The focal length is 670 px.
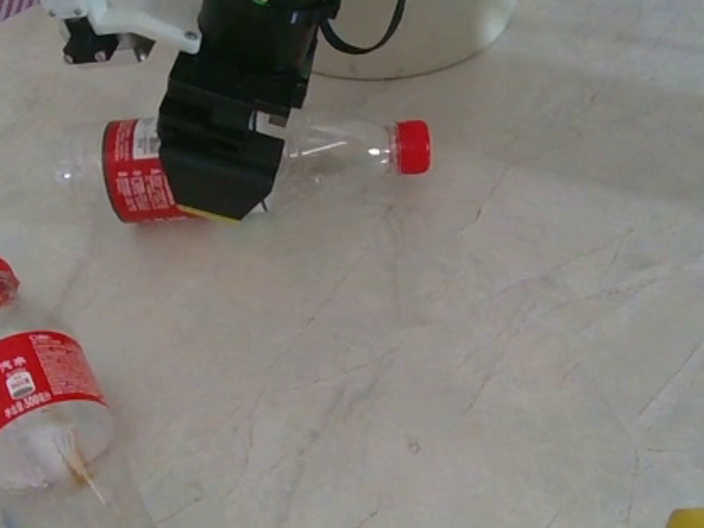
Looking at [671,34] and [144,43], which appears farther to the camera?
[671,34]

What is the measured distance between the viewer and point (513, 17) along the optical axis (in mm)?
547

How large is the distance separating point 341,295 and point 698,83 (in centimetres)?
30.6

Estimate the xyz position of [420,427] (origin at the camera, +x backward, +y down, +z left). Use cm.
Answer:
(-32.7, 8.1, -3.4)

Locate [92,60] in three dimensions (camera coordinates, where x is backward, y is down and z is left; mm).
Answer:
(-338, -105, 133)

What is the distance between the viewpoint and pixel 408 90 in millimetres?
494

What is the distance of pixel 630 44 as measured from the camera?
515 millimetres

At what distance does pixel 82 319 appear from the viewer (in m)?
0.38

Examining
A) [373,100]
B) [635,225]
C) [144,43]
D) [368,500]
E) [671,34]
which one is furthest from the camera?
[671,34]

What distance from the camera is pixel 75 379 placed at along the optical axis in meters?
0.29

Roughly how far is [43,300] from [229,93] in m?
0.18

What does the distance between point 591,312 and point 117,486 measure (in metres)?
0.26

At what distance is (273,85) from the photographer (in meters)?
0.33

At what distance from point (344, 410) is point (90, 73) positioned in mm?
367

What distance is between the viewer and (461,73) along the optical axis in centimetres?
50.4

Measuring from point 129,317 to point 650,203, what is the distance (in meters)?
0.32

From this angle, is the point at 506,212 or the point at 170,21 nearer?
the point at 170,21

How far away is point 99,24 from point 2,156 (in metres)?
0.21

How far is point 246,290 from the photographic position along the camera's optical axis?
38.6 cm

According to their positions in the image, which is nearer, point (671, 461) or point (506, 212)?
point (671, 461)

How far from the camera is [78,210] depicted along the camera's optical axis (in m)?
0.43

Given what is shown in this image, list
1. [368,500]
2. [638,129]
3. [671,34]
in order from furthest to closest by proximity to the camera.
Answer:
[671,34] → [638,129] → [368,500]

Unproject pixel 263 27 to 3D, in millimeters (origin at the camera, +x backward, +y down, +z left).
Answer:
(-310, -109, 41)
